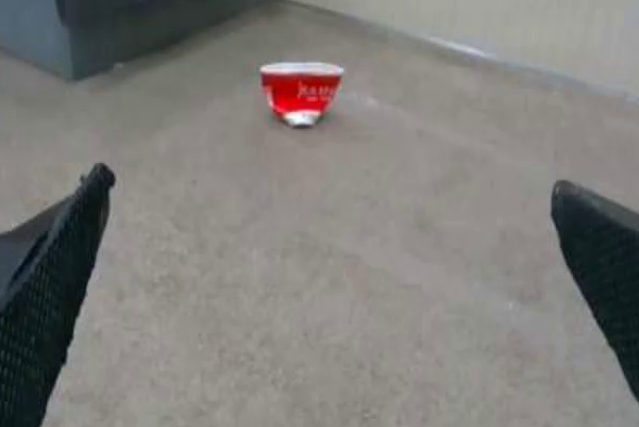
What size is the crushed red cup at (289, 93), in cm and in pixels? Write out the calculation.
Real size ≈ 13.1 cm
Edge pixels: (265, 93), (334, 95)
Size in pixels = √((334 − 265)² + (95 − 93)²) = 69 px
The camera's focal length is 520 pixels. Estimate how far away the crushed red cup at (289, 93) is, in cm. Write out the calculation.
Depth = focal length × real size / size in pixels = 520 × 13.1 / 69 = 98.7 cm
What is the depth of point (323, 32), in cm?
142.5
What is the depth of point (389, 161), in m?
0.93
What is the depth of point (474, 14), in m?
1.35
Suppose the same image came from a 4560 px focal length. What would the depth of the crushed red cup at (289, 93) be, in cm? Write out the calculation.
Depth = focal length × real size / size in pixels = 4560 × 13.1 / 69 = 865.7 cm
